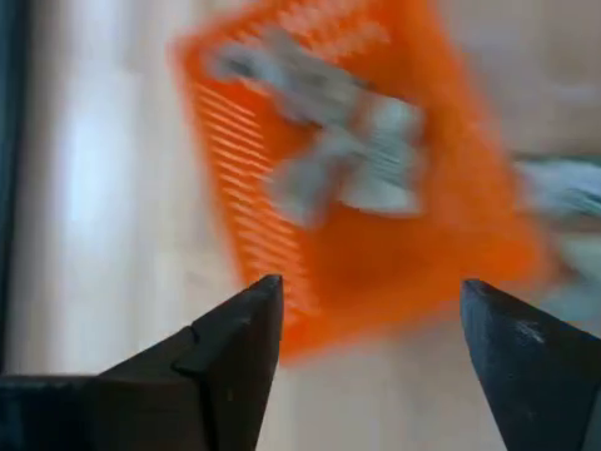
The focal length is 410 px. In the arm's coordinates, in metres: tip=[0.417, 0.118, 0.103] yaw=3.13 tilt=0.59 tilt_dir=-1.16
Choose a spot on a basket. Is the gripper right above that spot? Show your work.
Basket: at (373, 269)
Where the gripper would land: (407, 301)
Error right in the image ≈ -0.020 m
Error up in the image ≈ 0.016 m
Image right, in the arm's axes = (cos(yaw), sin(yaw)) = (cos(3.13), sin(3.13)) = (-1.000, 0.012)
Image up, in the arm's axes = (-sin(yaw), cos(yaw)) = (-0.012, -1.000)
Move = error right × image right + error up × image up = -0.020 × (-1.000, 0.012) + 0.016 × (-0.012, -1.000) = (0.020, -0.016) m
New position = tip + move = (0.417, 0.118) + (0.020, -0.016) = (0.437, 0.102) m
Distance to move = √(0.020² + (-0.016)²) = 0.026 m
Lined up (within 0.02 m)? 0.026 ≥ 0.02, so no
